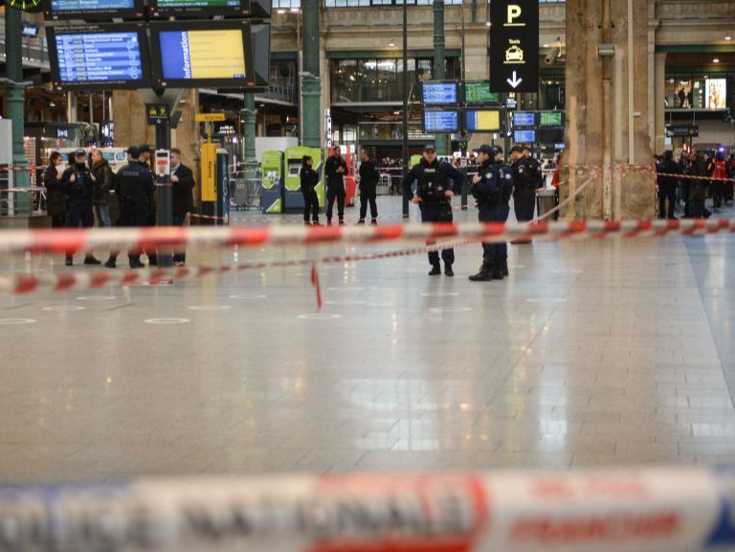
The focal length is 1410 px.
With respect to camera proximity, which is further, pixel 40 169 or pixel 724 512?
pixel 40 169

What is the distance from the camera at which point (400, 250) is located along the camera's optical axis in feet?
73.1

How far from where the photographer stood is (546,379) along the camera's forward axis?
31.9 feet

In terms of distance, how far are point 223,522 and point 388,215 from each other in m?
38.0

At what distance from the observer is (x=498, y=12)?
101 feet

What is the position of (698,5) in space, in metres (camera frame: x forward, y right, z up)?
(74.33, 17.33, 14.17)

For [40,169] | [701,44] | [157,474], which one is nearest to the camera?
[157,474]

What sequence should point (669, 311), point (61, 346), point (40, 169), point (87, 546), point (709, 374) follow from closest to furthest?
point (87, 546) → point (709, 374) → point (61, 346) → point (669, 311) → point (40, 169)

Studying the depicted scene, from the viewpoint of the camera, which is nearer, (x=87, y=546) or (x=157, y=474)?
(x=87, y=546)

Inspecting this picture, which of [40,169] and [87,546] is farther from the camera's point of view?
[40,169]

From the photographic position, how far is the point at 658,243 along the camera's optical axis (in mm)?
24500

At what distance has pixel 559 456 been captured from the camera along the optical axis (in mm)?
7179

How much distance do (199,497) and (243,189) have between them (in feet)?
149

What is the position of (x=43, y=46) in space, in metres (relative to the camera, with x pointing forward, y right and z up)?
(56.13, -12.91, 9.14)

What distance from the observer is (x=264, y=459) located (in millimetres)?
7126

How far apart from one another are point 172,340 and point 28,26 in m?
46.7

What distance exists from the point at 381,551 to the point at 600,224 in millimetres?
5976

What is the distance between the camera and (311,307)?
14.5m

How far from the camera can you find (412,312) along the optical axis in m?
13.9

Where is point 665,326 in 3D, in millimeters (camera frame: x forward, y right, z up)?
(12650, 2660, -448)

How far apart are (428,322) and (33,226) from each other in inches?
770

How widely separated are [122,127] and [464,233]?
2419 centimetres

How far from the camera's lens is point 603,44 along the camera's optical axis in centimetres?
2864
